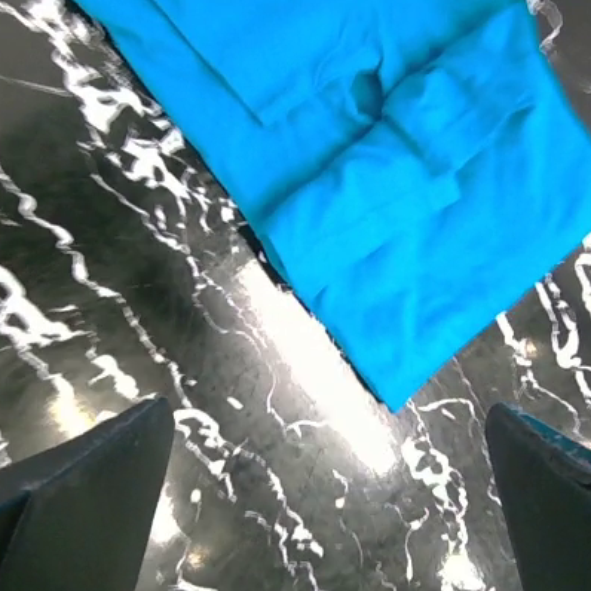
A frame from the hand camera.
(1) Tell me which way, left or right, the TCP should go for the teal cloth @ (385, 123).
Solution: right
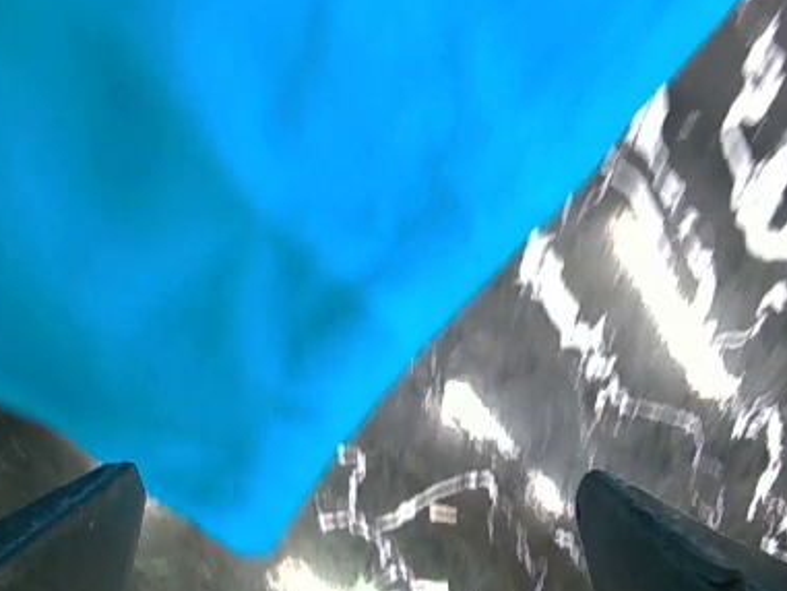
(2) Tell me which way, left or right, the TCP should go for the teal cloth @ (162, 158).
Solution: left
